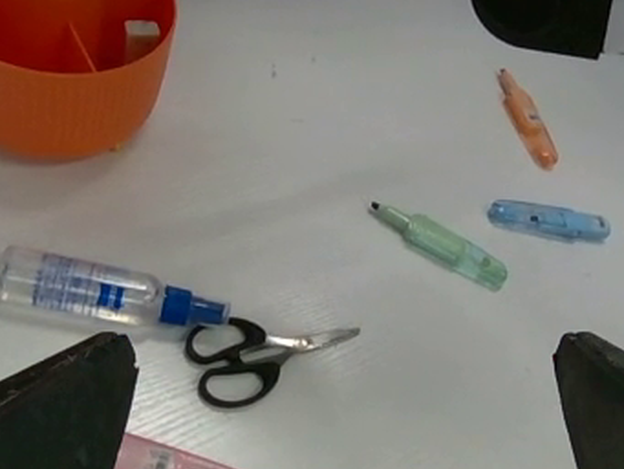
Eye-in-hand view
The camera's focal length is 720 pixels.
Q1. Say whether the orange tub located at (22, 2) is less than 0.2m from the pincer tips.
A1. No

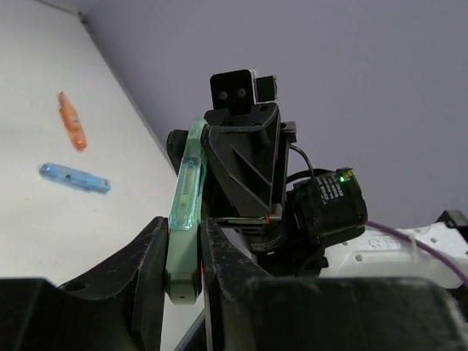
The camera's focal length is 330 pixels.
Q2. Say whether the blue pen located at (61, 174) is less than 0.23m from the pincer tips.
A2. No

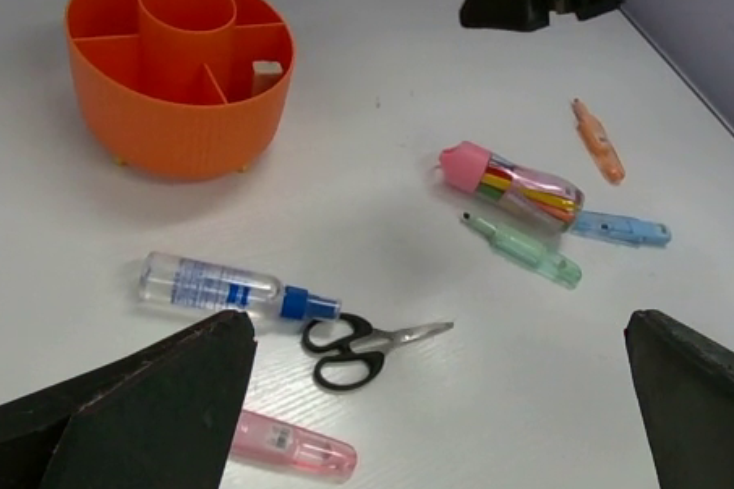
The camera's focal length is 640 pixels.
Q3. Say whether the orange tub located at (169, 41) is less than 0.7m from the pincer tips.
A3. Yes

